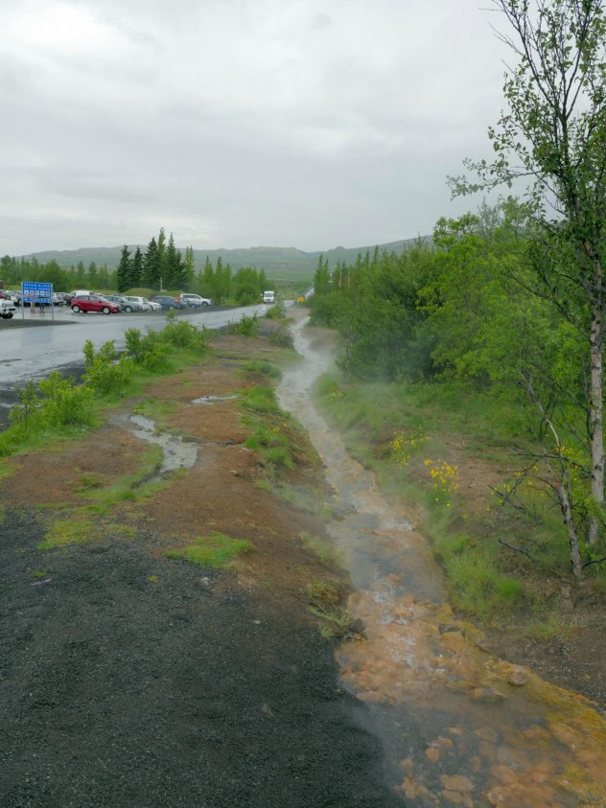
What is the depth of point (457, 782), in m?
5.238
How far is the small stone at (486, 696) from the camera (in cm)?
645.3
